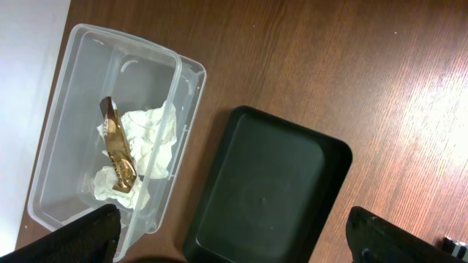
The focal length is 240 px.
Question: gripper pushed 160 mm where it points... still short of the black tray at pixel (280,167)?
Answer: Yes.

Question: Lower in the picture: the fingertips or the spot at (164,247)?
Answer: The spot at (164,247).

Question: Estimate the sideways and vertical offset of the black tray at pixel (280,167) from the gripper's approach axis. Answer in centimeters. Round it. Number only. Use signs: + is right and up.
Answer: 8, -14

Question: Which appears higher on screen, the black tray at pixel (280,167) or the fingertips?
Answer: The black tray at pixel (280,167).

